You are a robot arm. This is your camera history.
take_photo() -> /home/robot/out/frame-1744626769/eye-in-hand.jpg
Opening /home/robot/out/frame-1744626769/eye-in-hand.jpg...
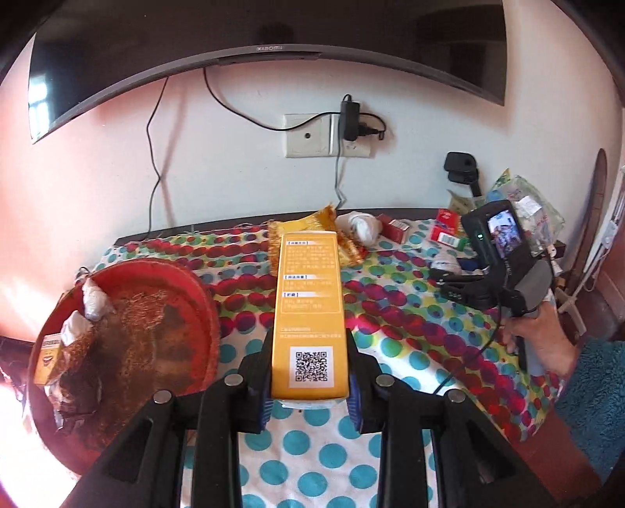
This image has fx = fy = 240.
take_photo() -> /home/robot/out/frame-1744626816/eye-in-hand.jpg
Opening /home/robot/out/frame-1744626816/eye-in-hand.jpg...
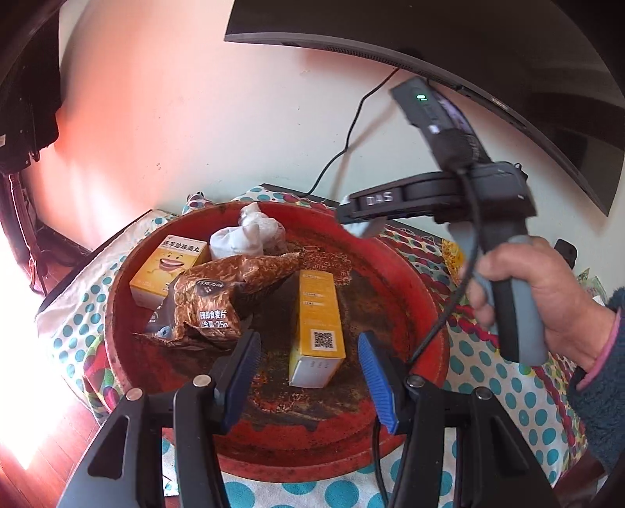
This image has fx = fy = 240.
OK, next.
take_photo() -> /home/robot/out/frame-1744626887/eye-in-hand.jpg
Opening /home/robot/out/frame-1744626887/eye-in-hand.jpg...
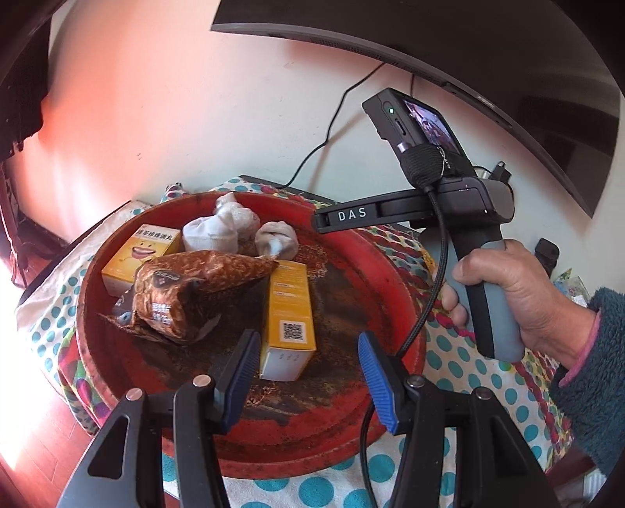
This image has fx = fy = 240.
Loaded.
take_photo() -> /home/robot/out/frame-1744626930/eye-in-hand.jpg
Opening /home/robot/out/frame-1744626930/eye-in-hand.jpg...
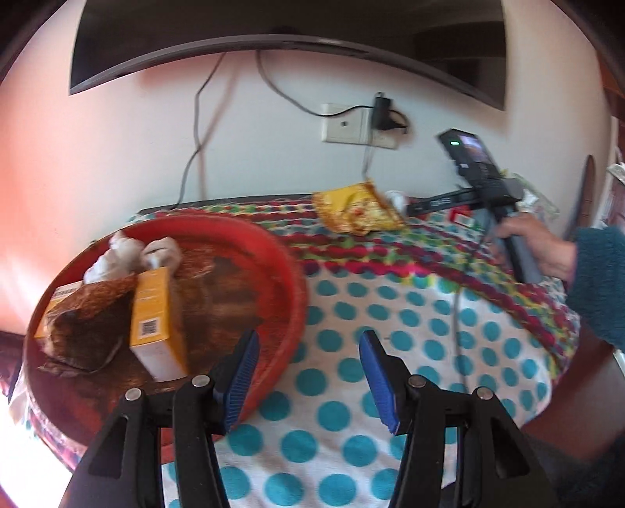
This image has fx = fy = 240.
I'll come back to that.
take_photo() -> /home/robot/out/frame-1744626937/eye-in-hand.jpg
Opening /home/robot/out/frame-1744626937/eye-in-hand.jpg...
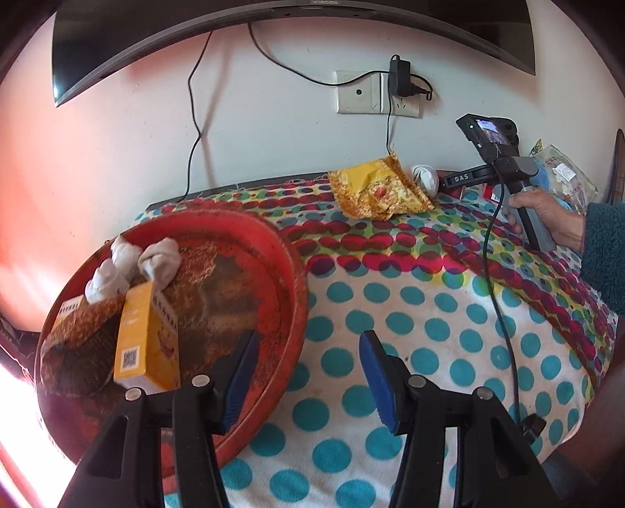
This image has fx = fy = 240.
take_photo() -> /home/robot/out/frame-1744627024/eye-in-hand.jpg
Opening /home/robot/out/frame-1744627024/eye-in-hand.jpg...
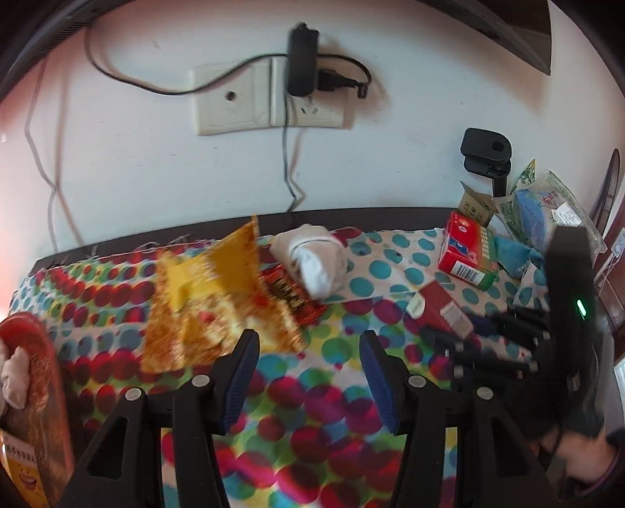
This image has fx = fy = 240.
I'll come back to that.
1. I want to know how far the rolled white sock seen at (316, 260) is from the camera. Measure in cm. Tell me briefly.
Roughly 18.5 cm.
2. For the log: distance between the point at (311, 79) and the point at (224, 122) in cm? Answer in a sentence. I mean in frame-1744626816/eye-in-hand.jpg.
I'd say 21.6 cm.
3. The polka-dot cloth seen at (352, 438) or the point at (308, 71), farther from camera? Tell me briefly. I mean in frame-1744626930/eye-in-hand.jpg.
The point at (308, 71), I'd say.
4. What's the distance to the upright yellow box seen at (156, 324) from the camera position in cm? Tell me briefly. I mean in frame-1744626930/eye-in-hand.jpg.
Looks like 14.1 cm.
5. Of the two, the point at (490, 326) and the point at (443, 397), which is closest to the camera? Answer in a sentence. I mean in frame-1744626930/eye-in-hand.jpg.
The point at (443, 397) is closer to the camera.
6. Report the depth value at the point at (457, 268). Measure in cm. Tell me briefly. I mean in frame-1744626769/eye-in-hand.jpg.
Roughly 31.0 cm from the viewpoint.
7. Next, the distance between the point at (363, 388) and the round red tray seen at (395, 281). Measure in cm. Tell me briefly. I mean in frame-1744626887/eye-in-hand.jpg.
Around 13.2 cm.
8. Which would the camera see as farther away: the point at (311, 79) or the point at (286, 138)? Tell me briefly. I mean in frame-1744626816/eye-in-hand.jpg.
Probably the point at (286, 138).
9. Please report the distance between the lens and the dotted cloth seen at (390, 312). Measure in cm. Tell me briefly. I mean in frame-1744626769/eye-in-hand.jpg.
Depth: 29.2 cm.
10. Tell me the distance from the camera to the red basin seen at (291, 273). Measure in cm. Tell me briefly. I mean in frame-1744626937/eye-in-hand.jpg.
Approximately 19.5 cm.
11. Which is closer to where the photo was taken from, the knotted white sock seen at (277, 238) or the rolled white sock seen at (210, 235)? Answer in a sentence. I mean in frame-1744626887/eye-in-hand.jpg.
The rolled white sock is closer.
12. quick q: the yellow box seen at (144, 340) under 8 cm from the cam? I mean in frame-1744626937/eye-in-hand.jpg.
No
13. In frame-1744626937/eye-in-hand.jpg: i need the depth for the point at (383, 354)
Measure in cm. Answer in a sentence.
It's 9.2 cm away.
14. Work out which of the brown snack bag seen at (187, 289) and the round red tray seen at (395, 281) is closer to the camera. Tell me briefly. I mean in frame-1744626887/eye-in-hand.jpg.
The brown snack bag, by the look of it.
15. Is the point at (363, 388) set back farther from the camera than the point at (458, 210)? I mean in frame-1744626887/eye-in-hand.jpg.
Yes
